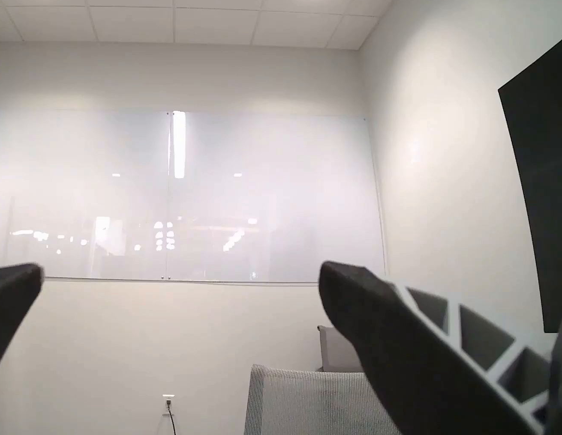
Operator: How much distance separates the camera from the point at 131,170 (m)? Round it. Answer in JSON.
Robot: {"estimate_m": 2.8}
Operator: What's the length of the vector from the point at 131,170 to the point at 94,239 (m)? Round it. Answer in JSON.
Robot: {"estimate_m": 0.6}
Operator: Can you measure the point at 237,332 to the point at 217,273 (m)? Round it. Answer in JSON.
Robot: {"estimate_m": 0.4}
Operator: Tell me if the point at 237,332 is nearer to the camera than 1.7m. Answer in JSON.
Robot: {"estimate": false}
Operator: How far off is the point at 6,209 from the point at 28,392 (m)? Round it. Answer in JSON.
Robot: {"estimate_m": 1.2}
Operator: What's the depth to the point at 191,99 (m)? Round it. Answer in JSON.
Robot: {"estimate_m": 3.1}
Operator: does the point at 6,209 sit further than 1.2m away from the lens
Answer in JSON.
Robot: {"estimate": true}
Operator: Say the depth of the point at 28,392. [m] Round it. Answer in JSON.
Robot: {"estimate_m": 2.4}
